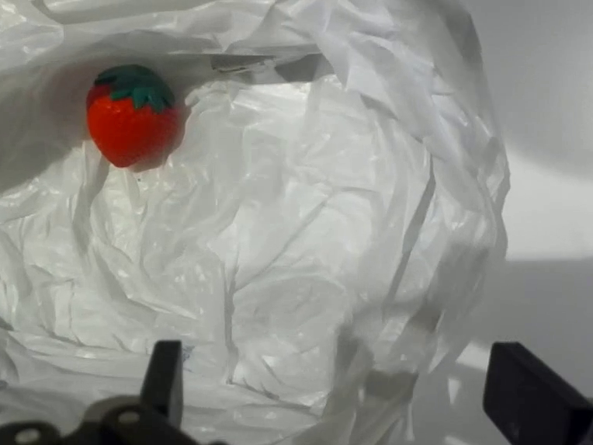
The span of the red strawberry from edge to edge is 4 centimetres.
